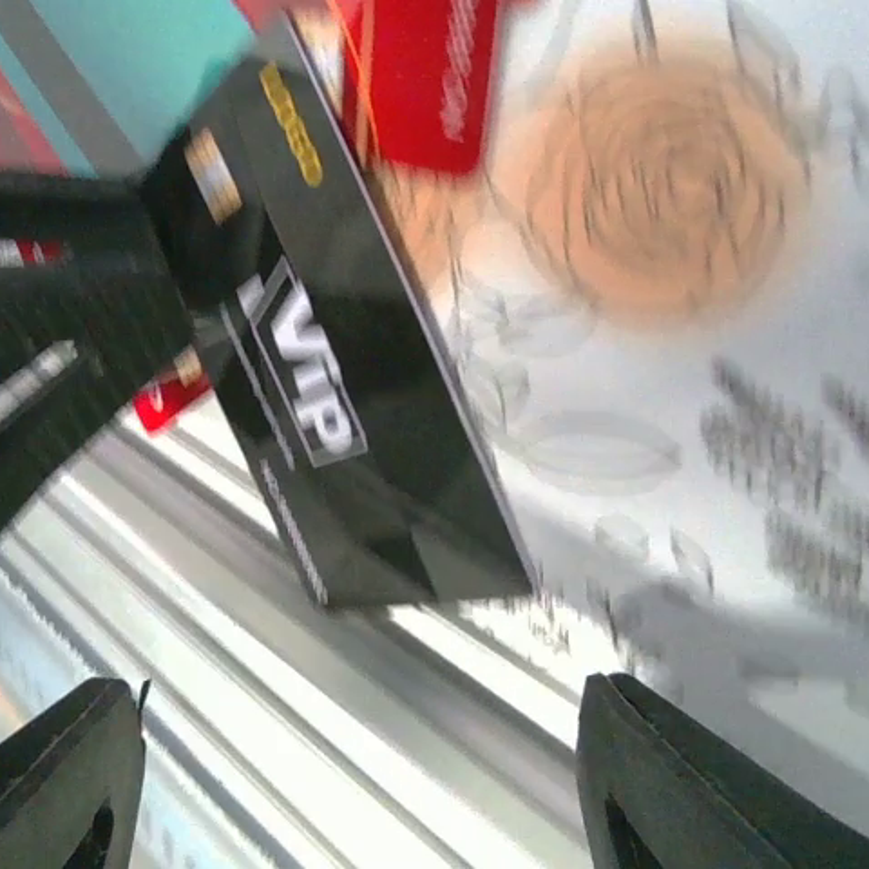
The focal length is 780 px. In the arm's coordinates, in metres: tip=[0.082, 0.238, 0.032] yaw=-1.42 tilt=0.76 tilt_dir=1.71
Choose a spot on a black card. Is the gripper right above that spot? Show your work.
Black card: pixel (341, 397)
Spot straight below the gripper: (500, 616)
Error right in the picture ≈ -0.030 m
Error up in the picture ≈ 0.027 m
Picture right, in the arm's axes = (cos(yaw), sin(yaw)) = (cos(-1.42), sin(-1.42)) = (0.150, -0.989)
Picture up, in the arm's axes = (-sin(yaw), cos(yaw)) = (0.989, 0.150)
Move = error right × picture right + error up × picture up = -0.030 × (0.150, -0.989) + 0.027 × (0.989, 0.150) = (0.022, 0.034) m
New position = tip + move = (0.082, 0.238) + (0.022, 0.034) = (0.104, 0.272) m
Length of the move = √(0.022² + 0.034²) = 0.040 m
Lined up (within 0.02 m)? 0.040 ≥ 0.02, so no
